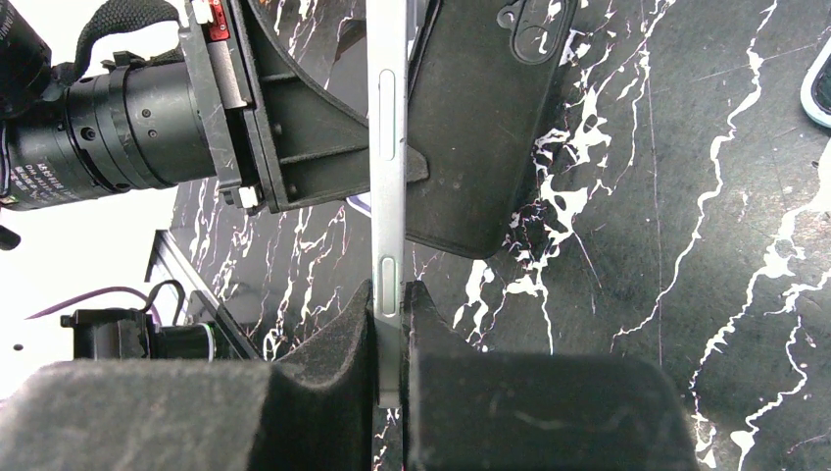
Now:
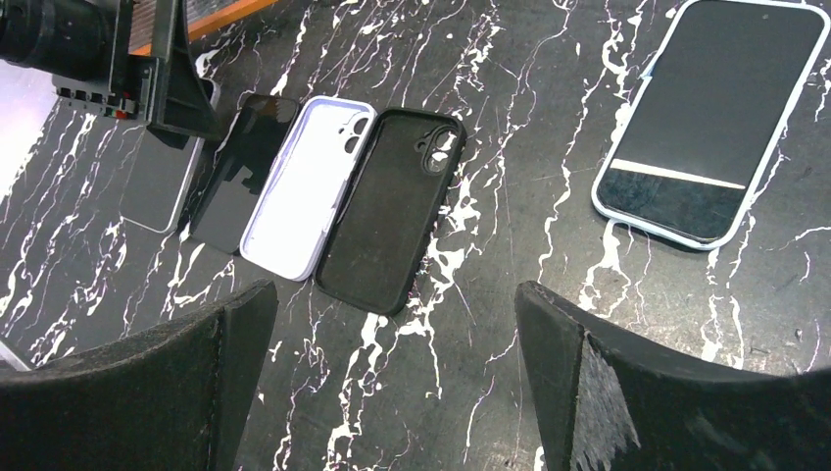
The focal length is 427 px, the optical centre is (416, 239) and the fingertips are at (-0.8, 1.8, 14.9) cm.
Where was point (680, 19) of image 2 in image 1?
out of view
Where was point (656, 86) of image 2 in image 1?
out of view
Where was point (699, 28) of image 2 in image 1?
out of view
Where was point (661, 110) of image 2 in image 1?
out of view
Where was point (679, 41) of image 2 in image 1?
out of view
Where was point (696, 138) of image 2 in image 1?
out of view
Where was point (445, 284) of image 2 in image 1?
[562, 233]
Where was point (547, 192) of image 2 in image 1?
[718, 97]
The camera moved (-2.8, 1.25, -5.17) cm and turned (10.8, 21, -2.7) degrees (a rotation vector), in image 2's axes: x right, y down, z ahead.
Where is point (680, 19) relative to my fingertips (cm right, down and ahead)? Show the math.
In image 1: out of view, so can't triangulate
Depth ≈ 26.0 cm
Right of the camera ≈ 16.4 cm
Down from the camera ≈ -13.6 cm
Offset = (right, down, depth) − fingertips = (16.4, -13.6, 26.0) − (-0.8, 1.8, 14.9) = (17.2, -15.4, 11.1) cm
Would closing now pinch that exact spot? no
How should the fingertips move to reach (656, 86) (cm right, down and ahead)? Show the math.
In image 1: out of view, so can't triangulate
Depth ≈ 25.5 cm
Right of the camera ≈ 14.5 cm
Down from the camera ≈ -9.3 cm
Offset = (right, down, depth) − fingertips = (14.5, -9.3, 25.5) − (-0.8, 1.8, 14.9) = (15.3, -11.1, 10.6) cm
Would closing now pinch that exact spot? no
